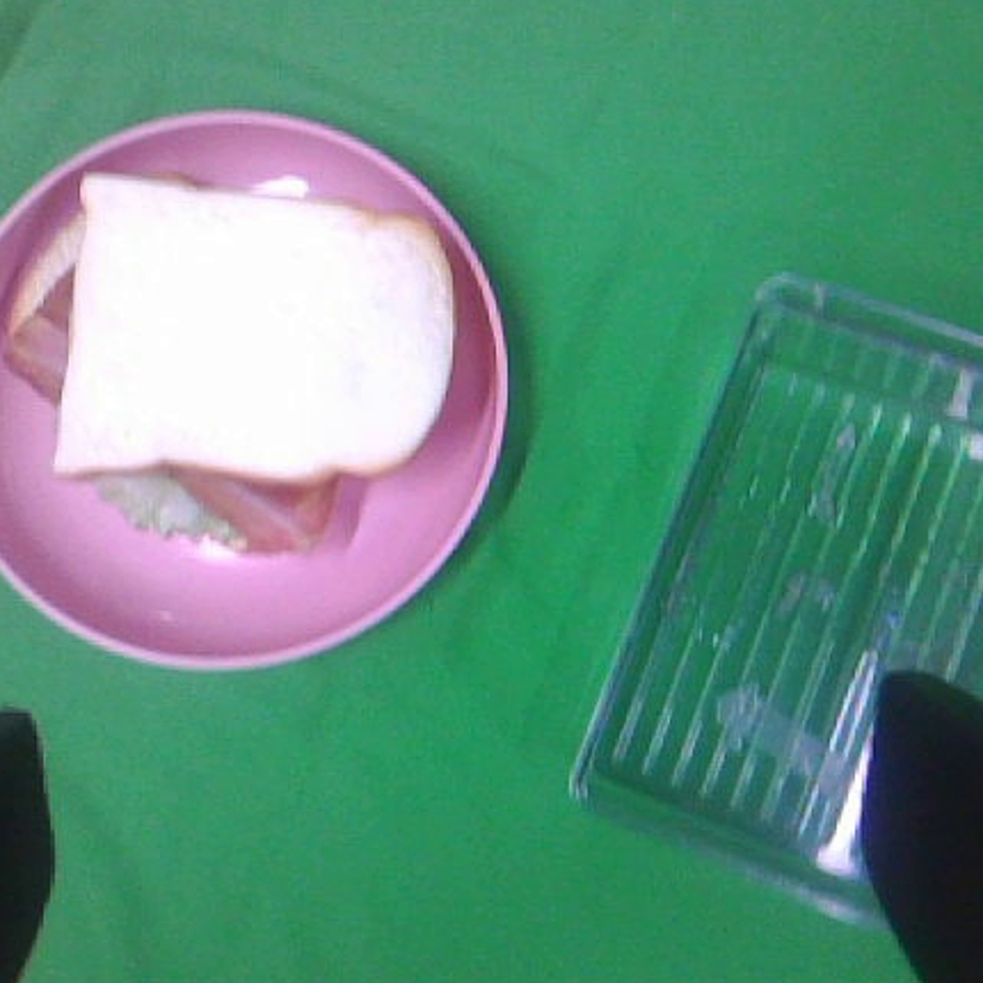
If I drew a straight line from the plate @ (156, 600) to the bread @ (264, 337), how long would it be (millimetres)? Roughly 110 mm.
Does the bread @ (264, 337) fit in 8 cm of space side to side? Nope.
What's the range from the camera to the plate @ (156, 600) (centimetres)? Roughly 42 cm.
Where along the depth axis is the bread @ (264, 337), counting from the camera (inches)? Roughly 15 in.
